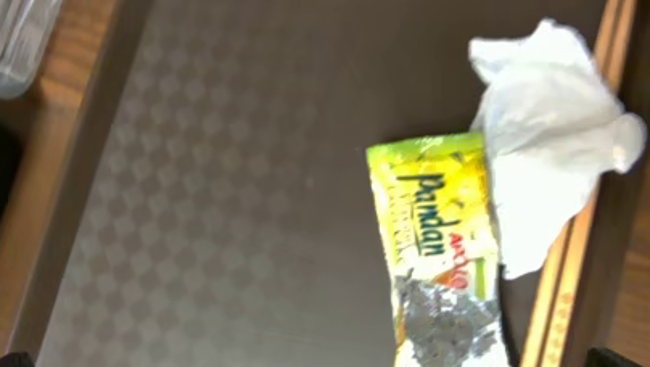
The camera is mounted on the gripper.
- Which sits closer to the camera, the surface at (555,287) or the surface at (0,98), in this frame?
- the surface at (555,287)
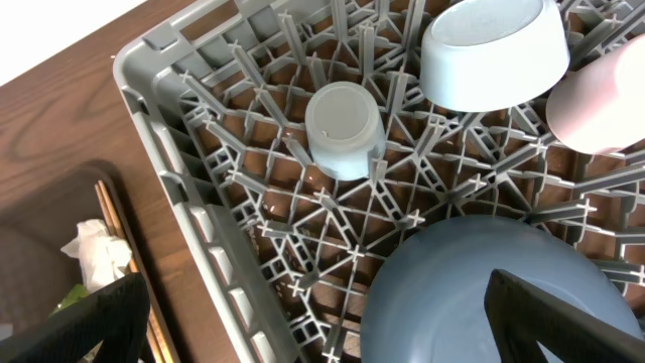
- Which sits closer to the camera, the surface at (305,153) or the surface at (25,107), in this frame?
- the surface at (305,153)
